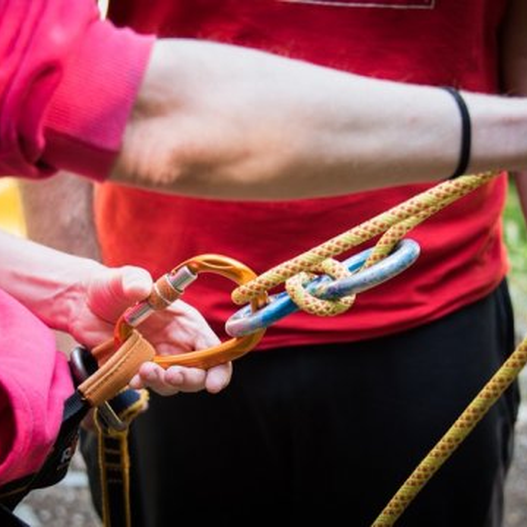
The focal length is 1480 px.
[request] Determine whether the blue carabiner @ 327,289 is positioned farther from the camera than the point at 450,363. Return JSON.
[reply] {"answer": false}
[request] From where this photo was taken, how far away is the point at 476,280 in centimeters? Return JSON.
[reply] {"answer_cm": 105.8}
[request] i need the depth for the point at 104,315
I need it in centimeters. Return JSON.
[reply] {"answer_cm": 91.6}
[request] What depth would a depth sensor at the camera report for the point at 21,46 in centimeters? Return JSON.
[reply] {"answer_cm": 64.6}
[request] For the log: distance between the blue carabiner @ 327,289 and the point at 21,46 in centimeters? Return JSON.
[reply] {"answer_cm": 23.0}
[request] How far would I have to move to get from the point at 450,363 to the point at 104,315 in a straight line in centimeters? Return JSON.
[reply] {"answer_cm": 27.3}
